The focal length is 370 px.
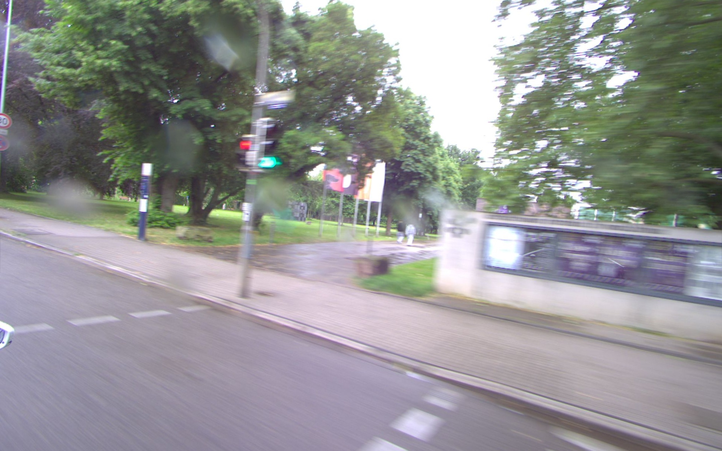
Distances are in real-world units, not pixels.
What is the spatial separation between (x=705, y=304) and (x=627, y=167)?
286 cm

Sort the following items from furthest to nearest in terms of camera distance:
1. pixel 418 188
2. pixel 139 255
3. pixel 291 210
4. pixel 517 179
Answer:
pixel 291 210 → pixel 418 188 → pixel 517 179 → pixel 139 255

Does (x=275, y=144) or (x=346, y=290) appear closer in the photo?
(x=275, y=144)

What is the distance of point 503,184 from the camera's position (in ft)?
36.6

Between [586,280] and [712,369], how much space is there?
2.23 meters

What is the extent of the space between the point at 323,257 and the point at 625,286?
9529 mm

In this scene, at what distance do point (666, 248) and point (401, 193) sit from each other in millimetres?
30485

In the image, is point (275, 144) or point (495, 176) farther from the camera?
point (495, 176)

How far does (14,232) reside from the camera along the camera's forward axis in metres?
11.9

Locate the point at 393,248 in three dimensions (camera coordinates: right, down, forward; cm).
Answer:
(192, 75, 2279)

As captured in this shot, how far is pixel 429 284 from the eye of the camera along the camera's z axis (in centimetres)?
875

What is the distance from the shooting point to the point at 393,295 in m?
7.84

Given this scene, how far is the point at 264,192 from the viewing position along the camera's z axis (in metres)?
17.5

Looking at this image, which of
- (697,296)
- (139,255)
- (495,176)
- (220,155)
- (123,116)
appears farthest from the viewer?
(220,155)

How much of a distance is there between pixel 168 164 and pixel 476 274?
13.4 m

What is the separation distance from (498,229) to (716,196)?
13.2 metres

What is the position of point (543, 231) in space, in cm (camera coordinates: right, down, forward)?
(361, -7, 741)

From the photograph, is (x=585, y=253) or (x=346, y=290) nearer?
(x=585, y=253)

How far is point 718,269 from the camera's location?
609 centimetres

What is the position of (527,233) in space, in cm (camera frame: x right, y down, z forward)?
(335, -3, 757)

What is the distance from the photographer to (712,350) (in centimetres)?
571

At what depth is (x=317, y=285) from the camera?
8496 millimetres

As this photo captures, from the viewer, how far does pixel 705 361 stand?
209 inches
